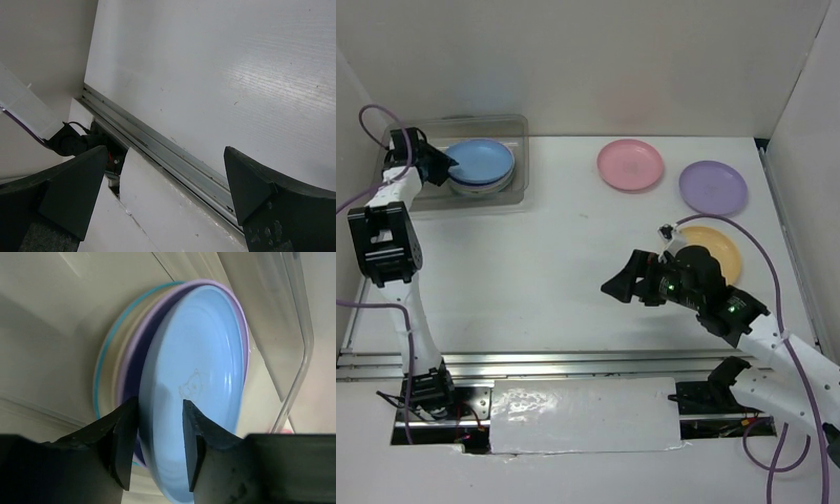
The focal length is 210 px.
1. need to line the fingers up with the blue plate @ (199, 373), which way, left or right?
right
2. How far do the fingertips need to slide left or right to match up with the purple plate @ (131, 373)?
left by 18 mm
